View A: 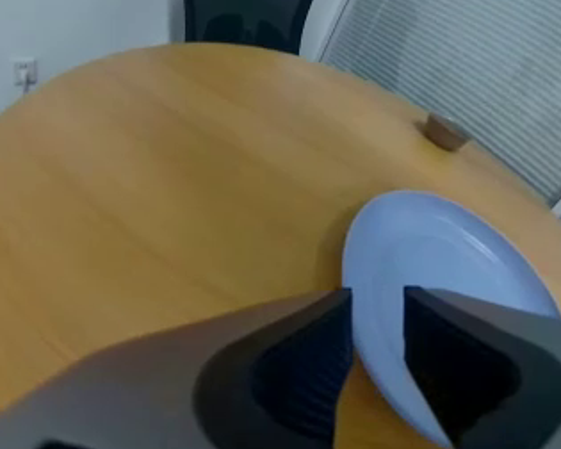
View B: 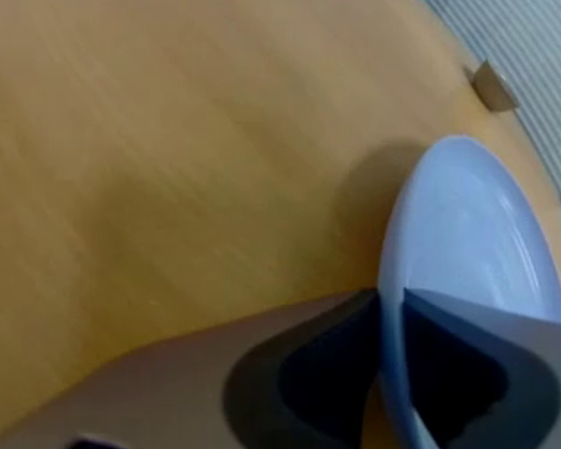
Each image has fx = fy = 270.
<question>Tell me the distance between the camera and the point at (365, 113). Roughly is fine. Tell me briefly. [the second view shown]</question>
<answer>Estimated at 171 mm.</answer>
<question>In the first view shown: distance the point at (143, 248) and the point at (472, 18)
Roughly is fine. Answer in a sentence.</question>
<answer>That's roughly 933 mm.</answer>
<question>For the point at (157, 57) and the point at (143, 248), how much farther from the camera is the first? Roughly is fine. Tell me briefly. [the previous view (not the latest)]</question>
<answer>154 mm farther.</answer>
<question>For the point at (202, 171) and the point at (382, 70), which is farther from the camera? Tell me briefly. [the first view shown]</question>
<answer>the point at (382, 70)</answer>
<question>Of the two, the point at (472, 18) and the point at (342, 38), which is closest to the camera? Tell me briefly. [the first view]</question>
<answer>Closer: the point at (472, 18)</answer>
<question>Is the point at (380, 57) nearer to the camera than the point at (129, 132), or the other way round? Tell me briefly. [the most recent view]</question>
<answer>The point at (129, 132), I think.</answer>
